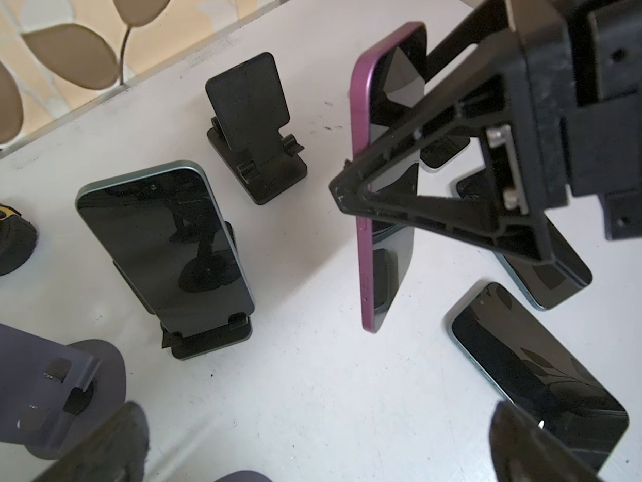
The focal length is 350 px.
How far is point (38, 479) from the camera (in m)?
0.067
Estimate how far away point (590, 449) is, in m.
0.277
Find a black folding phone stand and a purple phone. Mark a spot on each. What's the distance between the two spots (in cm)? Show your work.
Black folding phone stand: pixel (247, 99), depth ≈ 31.6 cm
Purple phone: pixel (388, 74), depth ≈ 13.3 cm
Difference in the image plane ≈ 10.7 cm
Depth difference = 31.6 − 13.3 = 18.3 cm
Distance = √(difference in the image plane² + depth difference²) = √(10.7² + 18.3²) = 21.2 cm
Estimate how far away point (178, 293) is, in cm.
25.4
